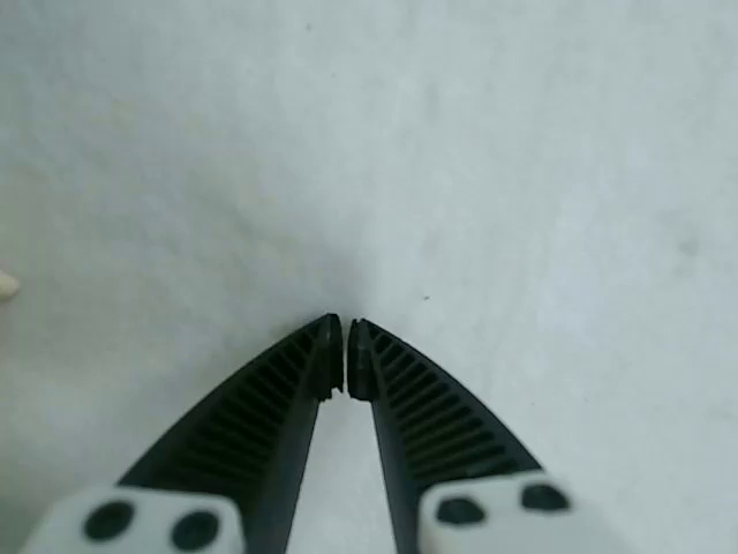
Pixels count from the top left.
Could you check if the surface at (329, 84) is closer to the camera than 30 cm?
Yes.
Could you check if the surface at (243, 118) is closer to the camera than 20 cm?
Yes.
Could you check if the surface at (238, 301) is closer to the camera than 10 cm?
No.
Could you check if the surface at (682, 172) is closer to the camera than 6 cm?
No.
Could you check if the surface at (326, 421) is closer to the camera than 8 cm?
No.
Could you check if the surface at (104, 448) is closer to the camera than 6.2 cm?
No.
